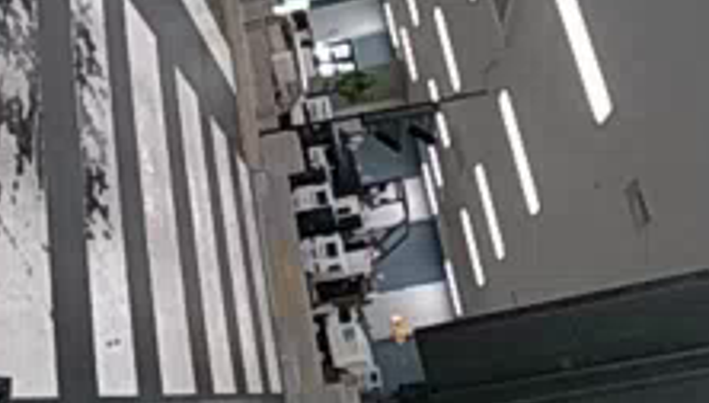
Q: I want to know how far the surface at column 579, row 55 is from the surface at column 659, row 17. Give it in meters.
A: 1.01 metres.
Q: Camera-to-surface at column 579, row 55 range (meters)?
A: 4.71 metres.
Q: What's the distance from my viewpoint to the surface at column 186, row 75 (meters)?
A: 5.06 metres.
